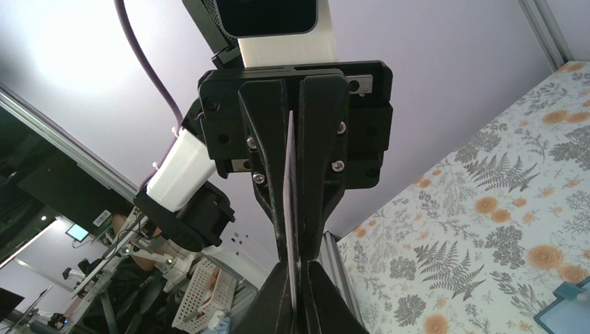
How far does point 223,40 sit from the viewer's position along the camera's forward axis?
0.730ft

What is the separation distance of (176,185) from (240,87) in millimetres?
275

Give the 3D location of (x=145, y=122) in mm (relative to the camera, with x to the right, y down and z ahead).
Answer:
(-373, -116, 733)

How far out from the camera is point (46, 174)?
0.815m

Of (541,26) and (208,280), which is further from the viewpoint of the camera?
(208,280)

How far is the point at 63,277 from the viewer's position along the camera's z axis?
11.123 feet

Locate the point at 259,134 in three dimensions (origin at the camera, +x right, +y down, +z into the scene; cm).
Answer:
(-1.4, -1.4, 11.7)

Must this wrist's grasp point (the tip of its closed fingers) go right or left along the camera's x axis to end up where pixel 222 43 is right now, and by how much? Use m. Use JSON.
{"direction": "left", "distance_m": 0.058}

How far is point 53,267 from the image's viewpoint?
11.073ft

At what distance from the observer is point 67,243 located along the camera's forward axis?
3.533m

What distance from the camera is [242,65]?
0.236 m

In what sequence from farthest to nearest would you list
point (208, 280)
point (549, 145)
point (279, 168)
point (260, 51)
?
point (208, 280) > point (549, 145) > point (260, 51) > point (279, 168)

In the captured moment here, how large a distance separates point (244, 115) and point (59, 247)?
4427 mm

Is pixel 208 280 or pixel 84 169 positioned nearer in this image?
pixel 84 169

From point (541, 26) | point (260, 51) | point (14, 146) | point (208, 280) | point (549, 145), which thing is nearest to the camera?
point (260, 51)

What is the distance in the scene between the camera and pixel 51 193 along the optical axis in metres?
0.834

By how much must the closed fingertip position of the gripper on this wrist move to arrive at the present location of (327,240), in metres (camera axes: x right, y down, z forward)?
(0.087, 0.170, 0.767)

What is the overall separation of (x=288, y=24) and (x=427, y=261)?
57.3cm

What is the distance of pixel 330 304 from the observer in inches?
2.50

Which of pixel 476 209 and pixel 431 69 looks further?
pixel 431 69

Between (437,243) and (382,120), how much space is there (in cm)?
52.1

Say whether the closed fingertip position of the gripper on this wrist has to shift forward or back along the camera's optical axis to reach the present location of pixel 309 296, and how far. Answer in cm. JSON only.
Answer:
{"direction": "back", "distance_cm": 2.4}

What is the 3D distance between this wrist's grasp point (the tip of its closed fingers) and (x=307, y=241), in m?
0.011

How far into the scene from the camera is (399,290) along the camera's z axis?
582 millimetres

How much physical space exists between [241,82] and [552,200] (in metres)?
0.578

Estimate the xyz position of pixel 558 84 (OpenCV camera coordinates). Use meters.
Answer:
(0.581, -0.189, 0.656)

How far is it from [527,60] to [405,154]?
0.362 metres
